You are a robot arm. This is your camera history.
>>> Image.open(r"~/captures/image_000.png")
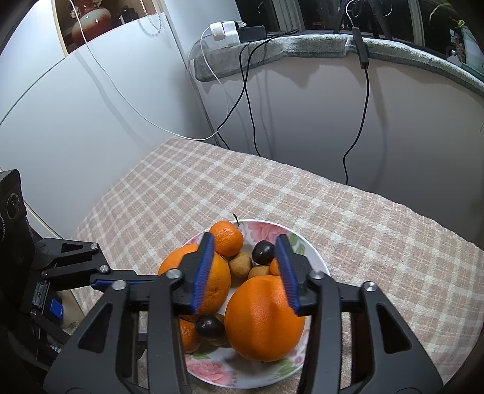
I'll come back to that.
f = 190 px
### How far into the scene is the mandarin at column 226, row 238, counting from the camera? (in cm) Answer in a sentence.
The depth of the mandarin at column 226, row 238 is 17.4 centimeters.

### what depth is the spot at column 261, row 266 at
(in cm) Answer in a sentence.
Looking through the camera, the spot at column 261, row 266 is about 17.4 centimeters away.

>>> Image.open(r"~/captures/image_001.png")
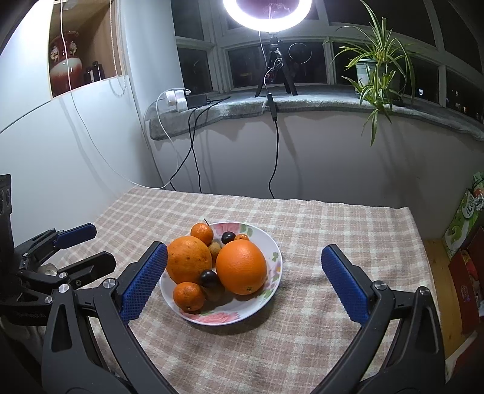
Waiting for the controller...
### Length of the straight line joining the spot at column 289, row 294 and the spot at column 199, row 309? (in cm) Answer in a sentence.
The real-world distance between the spot at column 289, row 294 and the spot at column 199, row 309 is approximately 12.3 centimeters.

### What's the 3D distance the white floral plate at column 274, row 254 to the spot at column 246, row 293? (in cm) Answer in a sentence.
In the real scene, the white floral plate at column 274, row 254 and the spot at column 246, row 293 are separated by 7.2 centimeters, point to point.

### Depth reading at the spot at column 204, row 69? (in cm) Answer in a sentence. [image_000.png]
Seen from the camera, the spot at column 204, row 69 lies at a depth of 43.1 centimeters.

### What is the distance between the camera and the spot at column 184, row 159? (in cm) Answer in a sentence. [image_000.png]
Looking through the camera, the spot at column 184, row 159 is about 40.8 centimeters away.

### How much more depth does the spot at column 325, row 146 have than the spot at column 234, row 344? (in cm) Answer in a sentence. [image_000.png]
The range offset of the spot at column 325, row 146 beyond the spot at column 234, row 344 is 28.0 centimeters.

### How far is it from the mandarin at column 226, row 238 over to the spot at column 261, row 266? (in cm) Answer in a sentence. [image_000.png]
In the real scene, the mandarin at column 226, row 238 and the spot at column 261, row 266 are separated by 4.6 centimeters, point to point.

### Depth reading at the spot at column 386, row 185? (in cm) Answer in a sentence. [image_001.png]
The photo places the spot at column 386, row 185 at a depth of 42.5 centimeters.

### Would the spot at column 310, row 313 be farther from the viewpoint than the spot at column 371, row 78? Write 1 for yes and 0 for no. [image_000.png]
0

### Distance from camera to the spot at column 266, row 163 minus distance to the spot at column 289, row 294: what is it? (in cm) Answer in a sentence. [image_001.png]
From the camera, the spot at column 266, row 163 is more distant than the spot at column 289, row 294 by 30.9 centimeters.

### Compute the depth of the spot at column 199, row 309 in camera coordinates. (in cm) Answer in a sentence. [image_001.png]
The spot at column 199, row 309 appears at a camera distance of 20.1 centimeters.

